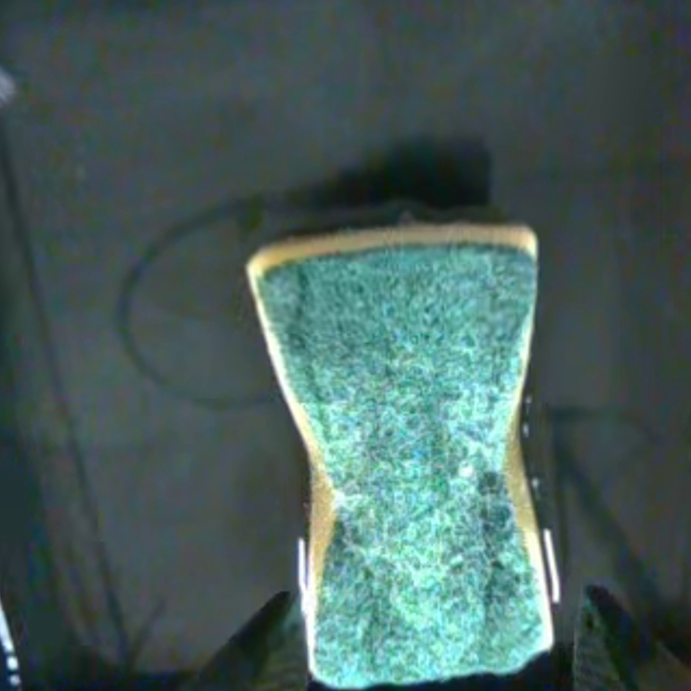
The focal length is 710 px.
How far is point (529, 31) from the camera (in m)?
0.144
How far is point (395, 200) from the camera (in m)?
0.151
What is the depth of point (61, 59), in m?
0.143
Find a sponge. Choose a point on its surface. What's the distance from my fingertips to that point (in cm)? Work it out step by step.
Where the fingertips would meet: at (438, 627), depth ≈ 9.5 cm
Sponge: at (410, 464), depth ≈ 13.6 cm
Ahead = object depth − fingertip depth = 13.6 − 9.5 = 4.1 cm
Right of the fingertips ≈ -0.6 cm
Down from the fingertips ≈ -1.7 cm
Distance = √(ahead² + right² + down²) = √(4.1² + (-0.6)² + (-1.7)²) = 4.5 cm
